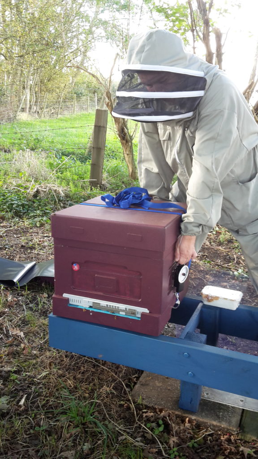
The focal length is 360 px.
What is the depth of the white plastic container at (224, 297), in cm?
204.7
